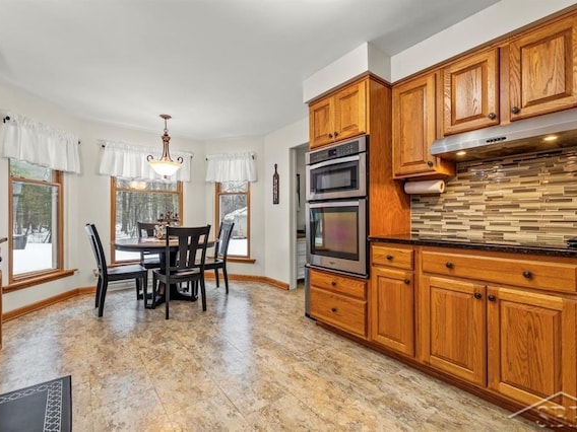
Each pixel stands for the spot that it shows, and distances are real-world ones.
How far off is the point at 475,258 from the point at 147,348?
2.60m

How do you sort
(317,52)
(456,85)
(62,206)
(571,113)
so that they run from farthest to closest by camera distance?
(62,206)
(317,52)
(456,85)
(571,113)

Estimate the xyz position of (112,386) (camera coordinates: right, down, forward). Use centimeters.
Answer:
(-114, 112, 197)

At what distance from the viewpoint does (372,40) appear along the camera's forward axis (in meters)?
2.35

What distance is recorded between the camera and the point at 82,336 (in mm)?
2816

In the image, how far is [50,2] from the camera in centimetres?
201

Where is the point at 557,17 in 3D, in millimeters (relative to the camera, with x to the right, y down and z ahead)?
(1602, -1182, 1677)

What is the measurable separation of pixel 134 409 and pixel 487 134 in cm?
277

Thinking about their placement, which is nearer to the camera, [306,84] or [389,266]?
[389,266]

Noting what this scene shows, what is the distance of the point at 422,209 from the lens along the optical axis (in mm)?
2652

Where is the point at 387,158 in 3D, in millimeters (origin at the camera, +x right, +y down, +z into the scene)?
(876, -505, 2547)

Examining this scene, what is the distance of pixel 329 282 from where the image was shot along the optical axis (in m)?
2.73

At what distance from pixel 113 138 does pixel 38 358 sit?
3.25m

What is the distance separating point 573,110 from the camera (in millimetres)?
1573

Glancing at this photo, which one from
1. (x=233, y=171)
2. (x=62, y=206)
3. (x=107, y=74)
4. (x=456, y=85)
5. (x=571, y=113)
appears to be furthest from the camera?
(x=233, y=171)

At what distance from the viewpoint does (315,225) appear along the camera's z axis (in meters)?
2.93

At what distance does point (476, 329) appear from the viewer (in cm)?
170

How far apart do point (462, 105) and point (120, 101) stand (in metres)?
3.70

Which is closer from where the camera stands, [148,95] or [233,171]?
[148,95]

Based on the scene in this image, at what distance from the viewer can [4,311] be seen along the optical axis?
3.25 meters

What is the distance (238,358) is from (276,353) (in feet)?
1.00

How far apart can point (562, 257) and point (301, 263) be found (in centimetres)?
363

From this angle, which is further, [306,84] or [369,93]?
[306,84]
